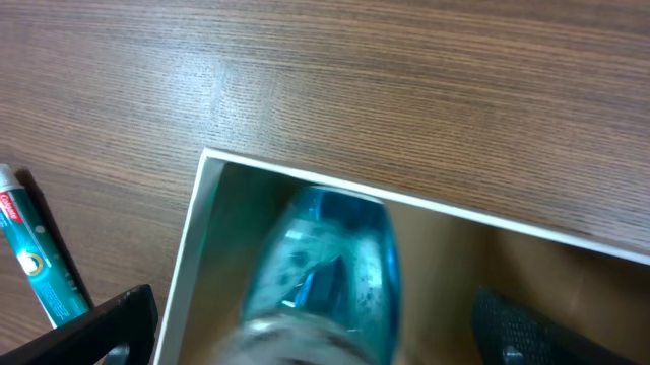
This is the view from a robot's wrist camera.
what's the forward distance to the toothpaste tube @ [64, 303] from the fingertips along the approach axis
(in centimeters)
Approx. 9.9 cm.

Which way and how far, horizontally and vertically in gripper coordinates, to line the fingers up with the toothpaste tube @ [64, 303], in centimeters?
Go 18.1 cm left and 10.2 cm down.

